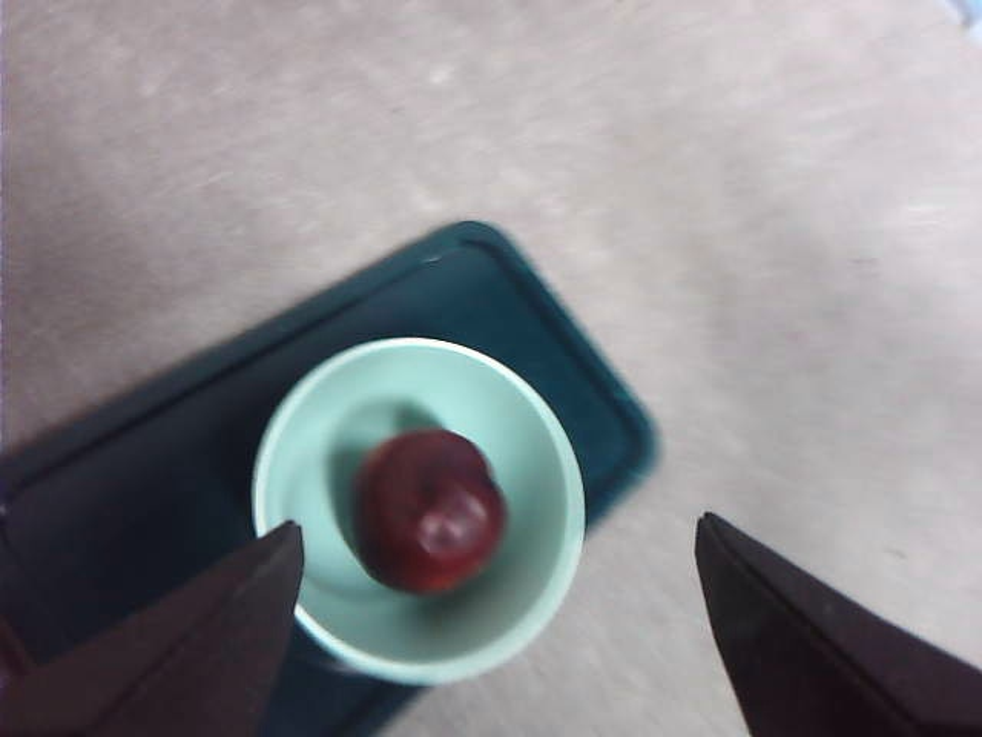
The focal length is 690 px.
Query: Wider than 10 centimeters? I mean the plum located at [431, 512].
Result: No.
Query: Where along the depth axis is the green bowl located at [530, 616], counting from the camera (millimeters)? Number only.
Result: 259
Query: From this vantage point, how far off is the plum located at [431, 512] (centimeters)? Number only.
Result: 25.5
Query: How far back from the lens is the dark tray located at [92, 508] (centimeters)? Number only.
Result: 26.5
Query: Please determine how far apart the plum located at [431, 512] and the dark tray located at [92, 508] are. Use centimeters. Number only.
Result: 12.9
